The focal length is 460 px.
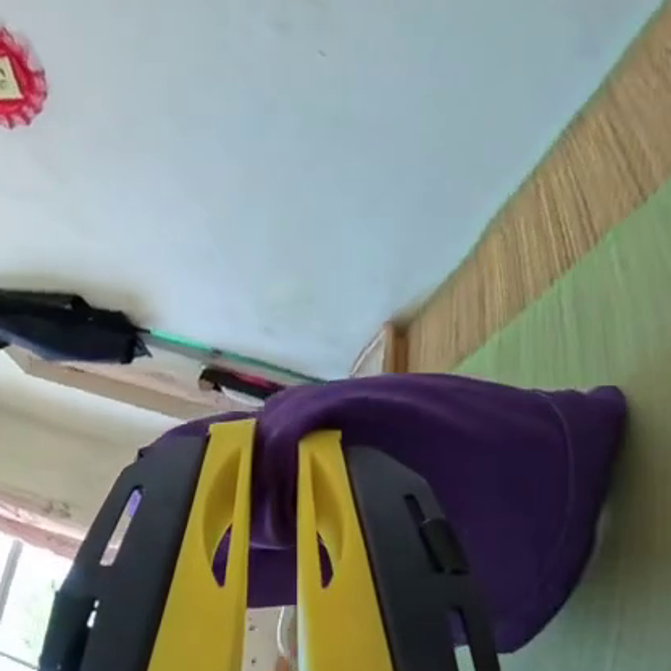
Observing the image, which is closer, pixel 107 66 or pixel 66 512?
pixel 107 66

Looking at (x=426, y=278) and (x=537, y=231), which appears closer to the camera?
(x=537, y=231)

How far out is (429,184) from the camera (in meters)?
1.005

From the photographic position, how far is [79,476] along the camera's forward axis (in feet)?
11.263

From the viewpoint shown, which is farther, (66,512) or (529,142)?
(66,512)

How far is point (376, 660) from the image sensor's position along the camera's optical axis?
0.058 m

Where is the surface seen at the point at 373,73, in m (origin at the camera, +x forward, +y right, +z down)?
(0.811, 0.082, -0.497)

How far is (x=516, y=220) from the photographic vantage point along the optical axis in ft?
2.972

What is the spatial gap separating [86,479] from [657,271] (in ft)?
13.478

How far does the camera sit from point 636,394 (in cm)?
46.8

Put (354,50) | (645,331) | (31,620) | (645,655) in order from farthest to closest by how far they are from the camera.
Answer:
(31,620)
(354,50)
(645,331)
(645,655)

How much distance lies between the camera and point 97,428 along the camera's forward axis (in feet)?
11.078

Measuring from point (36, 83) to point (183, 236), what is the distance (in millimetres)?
597

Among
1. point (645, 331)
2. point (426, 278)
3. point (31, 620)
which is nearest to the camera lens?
point (645, 331)

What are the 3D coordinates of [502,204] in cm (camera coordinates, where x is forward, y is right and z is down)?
(99.6, 37.4, -30.2)

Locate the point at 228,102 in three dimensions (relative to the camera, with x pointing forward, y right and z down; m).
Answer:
(0.914, -0.211, -0.506)

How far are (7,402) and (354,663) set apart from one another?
4.411 meters

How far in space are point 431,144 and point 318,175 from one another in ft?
0.880

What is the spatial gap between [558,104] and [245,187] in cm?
72.6

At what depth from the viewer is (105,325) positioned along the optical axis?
1740 mm

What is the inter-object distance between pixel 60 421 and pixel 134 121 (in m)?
3.385

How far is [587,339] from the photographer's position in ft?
1.944

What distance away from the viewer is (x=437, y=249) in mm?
1165
